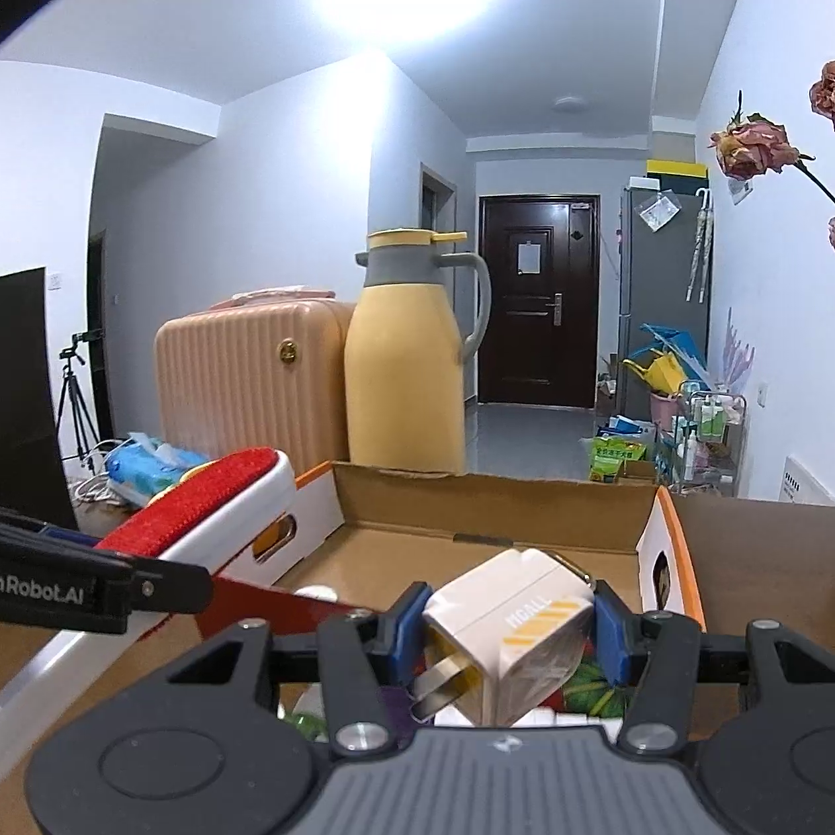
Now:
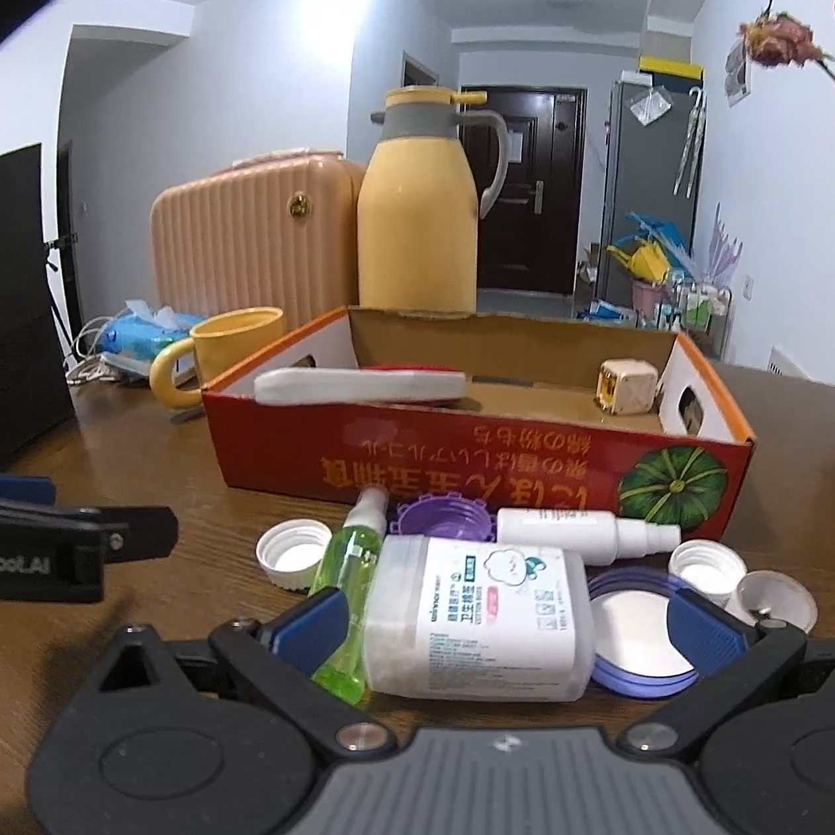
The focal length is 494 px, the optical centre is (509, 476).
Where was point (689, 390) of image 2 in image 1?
[662, 554]
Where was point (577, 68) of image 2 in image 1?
[588, 174]
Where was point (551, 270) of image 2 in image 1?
[572, 382]
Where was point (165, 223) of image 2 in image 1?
[167, 354]
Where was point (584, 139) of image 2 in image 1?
[599, 247]
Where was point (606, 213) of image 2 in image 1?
[622, 323]
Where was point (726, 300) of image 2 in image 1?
[741, 408]
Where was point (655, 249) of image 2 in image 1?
[670, 360]
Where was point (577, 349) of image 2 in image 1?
[557, 508]
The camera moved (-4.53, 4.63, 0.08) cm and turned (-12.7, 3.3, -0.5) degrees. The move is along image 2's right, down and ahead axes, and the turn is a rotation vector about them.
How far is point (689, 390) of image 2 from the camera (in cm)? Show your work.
Match in image 1: (662, 554)
Lens distortion: too large to triangulate
Depth by eye ≈ 36.3 cm
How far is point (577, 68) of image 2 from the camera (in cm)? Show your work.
Match in image 1: (588, 174)
Lens distortion: too large to triangulate
Depth by eye ≈ 326.8 cm
